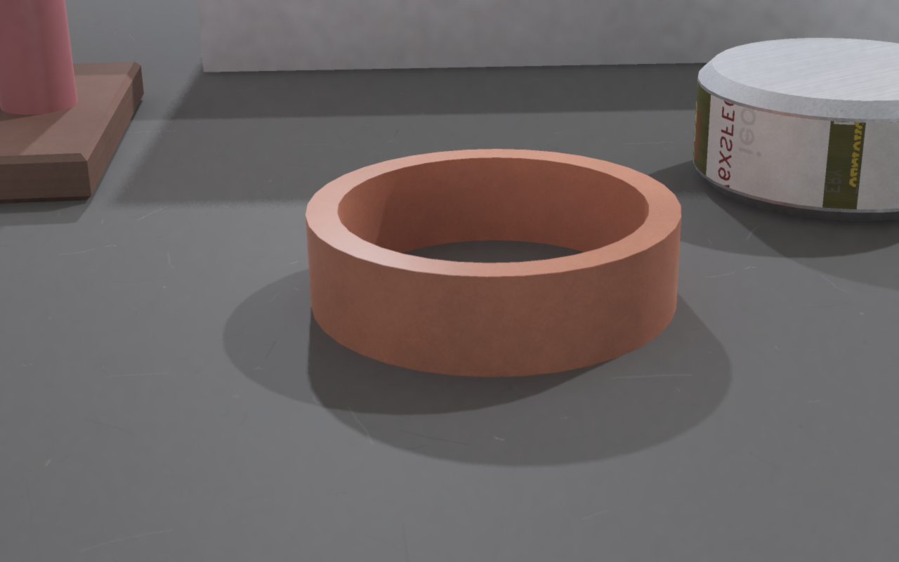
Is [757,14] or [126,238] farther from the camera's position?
[757,14]

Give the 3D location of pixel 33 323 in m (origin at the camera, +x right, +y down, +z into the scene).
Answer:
(-0.101, 0.010, 0.327)

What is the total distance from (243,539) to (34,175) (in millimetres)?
202

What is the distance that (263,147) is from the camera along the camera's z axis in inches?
18.04

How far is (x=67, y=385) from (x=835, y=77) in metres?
0.232

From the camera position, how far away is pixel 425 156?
0.366 metres

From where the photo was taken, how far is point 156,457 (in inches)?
10.51

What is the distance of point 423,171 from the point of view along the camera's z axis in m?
0.362

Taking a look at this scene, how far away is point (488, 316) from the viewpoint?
11.47 inches

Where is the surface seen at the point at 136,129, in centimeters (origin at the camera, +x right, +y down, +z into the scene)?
(-11.2, -5.4, 48.0)

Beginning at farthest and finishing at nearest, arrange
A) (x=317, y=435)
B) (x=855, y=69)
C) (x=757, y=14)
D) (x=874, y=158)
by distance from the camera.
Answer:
(x=757, y=14) > (x=855, y=69) > (x=874, y=158) > (x=317, y=435)

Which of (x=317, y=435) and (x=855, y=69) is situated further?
(x=855, y=69)

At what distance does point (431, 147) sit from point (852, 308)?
17.2cm

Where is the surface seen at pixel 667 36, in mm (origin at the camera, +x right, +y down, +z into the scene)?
(89, -100, 550)

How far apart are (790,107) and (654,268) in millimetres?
93

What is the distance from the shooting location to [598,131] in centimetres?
46.9

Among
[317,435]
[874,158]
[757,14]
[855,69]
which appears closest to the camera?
[317,435]

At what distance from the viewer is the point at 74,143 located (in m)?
0.414

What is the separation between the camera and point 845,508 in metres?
0.246

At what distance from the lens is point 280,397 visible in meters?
0.289

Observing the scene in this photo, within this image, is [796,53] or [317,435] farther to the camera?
[796,53]

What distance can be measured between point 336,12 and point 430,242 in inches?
8.02

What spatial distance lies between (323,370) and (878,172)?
0.556 ft
